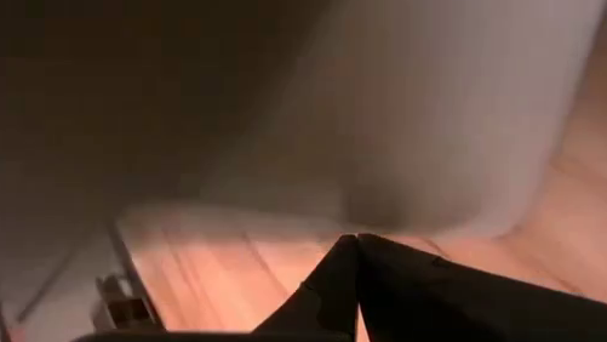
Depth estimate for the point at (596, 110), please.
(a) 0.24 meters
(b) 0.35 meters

a

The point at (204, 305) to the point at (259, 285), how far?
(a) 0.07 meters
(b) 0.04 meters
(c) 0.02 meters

a

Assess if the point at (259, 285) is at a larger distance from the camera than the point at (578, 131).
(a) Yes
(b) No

a

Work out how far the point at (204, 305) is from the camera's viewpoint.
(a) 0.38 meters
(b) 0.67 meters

a

